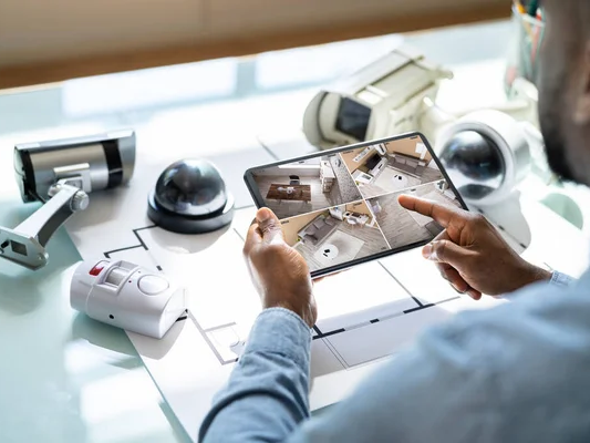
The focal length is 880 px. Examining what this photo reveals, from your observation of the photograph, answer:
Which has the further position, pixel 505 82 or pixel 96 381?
pixel 505 82

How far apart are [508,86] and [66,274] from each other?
0.85m

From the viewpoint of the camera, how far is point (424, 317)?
107 cm

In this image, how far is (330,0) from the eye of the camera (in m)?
1.96

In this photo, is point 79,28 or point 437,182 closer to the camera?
point 437,182

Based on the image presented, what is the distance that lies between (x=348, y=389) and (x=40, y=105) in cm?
78

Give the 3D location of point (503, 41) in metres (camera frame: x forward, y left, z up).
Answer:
(1.77, -0.42, 0.36)

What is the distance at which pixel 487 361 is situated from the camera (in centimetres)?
59

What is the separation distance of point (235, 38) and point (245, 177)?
879mm

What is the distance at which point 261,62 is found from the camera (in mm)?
1635

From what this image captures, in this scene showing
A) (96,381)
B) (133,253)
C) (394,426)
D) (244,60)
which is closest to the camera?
(394,426)

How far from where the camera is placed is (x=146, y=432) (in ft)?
2.96

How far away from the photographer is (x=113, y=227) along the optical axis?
3.92 feet

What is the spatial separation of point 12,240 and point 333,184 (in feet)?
1.34

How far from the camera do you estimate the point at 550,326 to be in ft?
1.92

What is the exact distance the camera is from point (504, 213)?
50.5 inches

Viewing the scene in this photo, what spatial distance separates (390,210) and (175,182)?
11.4 inches

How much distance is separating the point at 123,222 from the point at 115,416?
36 cm

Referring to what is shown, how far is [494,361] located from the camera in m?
0.59

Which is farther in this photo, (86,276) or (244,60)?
(244,60)

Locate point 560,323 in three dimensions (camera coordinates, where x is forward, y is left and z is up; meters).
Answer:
(0.58, -0.18, -0.07)

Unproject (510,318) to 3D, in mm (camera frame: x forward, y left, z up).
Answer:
(600, -147, -66)

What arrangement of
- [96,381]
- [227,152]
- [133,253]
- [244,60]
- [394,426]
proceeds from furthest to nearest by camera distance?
[244,60] → [227,152] → [133,253] → [96,381] → [394,426]
